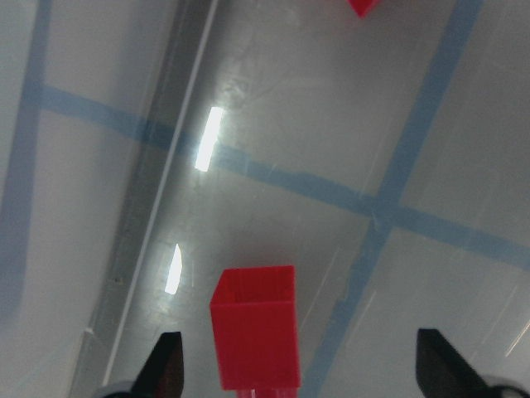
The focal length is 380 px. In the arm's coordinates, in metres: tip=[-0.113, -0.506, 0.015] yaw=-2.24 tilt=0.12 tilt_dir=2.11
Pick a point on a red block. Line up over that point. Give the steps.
Red block: at (252, 310)
Going straight down, the gripper lands at: (297, 338)
Error right in the picture ≈ -0.016 m
Error up in the picture ≈ 0.023 m
Picture right, in the arm's axes = (cos(yaw), sin(yaw)) = (cos(-2.24), sin(-2.24)) = (-0.620, -0.784)
Picture up, in the arm's axes = (-sin(yaw), cos(yaw)) = (0.784, -0.620)
Move = error right × picture right + error up × picture up = -0.016 × (-0.620, -0.784) + 0.023 × (0.784, -0.620) = (0.028, -0.002) m
Target = tip + move = (-0.113, -0.506) + (0.028, -0.002) = (-0.085, -0.508) m
Length of the move = √(0.028² + (-0.002)²) = 0.028 m
Already lined up (within 0.02 m)? 0.028 ≥ 0.02, so no
